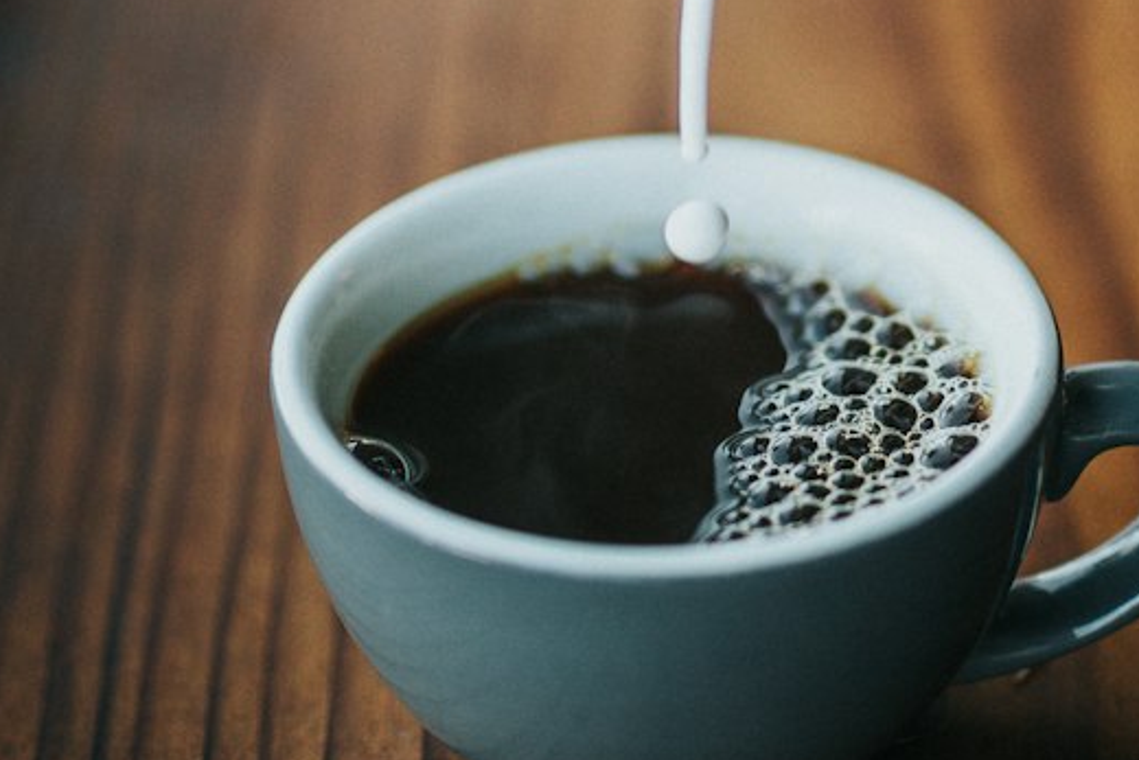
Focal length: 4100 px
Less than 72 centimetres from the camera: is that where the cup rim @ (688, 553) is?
yes
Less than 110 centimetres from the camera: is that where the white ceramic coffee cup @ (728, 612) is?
yes
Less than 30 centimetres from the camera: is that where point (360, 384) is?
no
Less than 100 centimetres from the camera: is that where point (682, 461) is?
yes
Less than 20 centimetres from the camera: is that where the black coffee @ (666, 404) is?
no
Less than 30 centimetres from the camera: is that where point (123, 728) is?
no
